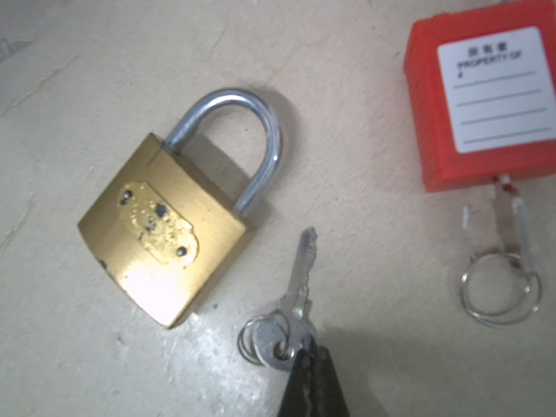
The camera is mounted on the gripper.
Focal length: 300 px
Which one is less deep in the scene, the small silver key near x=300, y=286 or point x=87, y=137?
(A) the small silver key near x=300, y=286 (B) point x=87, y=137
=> A
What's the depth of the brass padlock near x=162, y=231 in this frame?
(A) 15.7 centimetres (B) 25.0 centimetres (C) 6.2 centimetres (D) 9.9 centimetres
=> D
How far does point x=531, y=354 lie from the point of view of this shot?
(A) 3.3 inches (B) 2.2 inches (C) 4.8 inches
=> A
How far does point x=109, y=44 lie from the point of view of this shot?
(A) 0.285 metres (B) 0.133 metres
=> B
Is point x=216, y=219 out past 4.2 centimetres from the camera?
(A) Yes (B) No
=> A
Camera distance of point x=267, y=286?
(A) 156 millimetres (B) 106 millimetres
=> B
